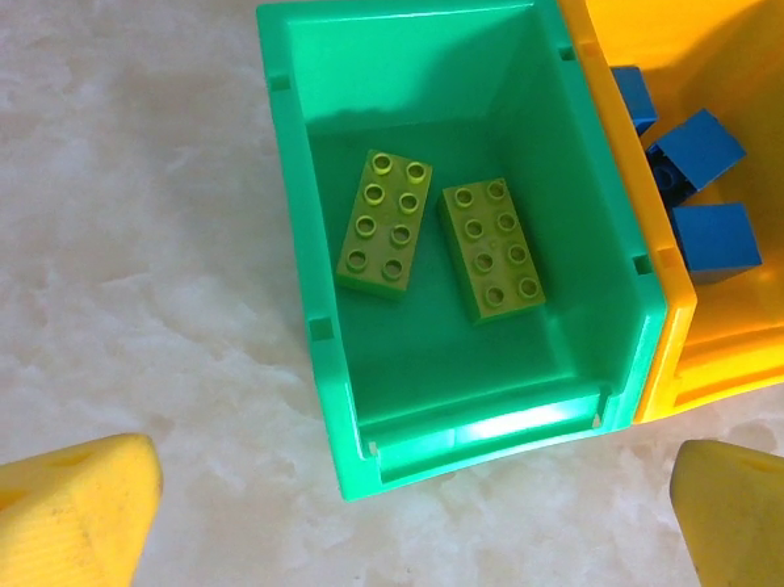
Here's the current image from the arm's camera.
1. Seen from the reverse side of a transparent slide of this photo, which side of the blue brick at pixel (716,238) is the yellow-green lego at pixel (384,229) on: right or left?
Right.
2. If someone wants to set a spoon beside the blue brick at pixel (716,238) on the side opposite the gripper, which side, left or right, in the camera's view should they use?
Right.
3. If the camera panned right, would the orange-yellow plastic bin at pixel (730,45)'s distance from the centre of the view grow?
No.
